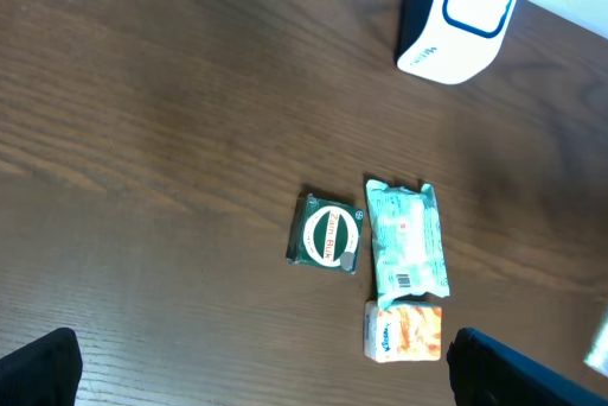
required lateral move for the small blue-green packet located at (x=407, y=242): right
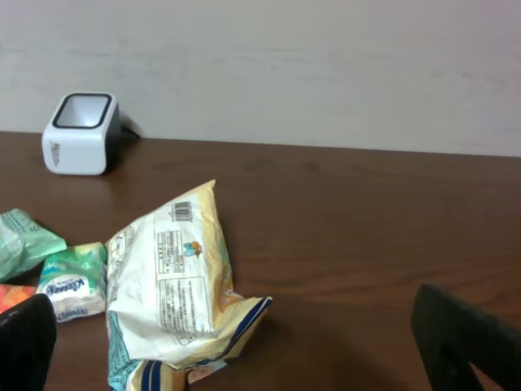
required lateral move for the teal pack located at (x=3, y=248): left
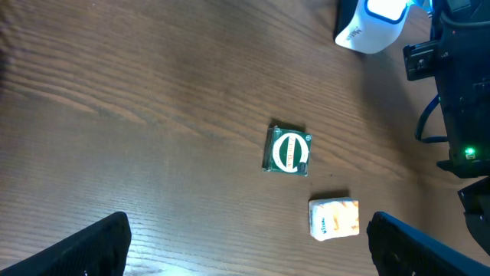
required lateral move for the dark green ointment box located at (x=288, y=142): right
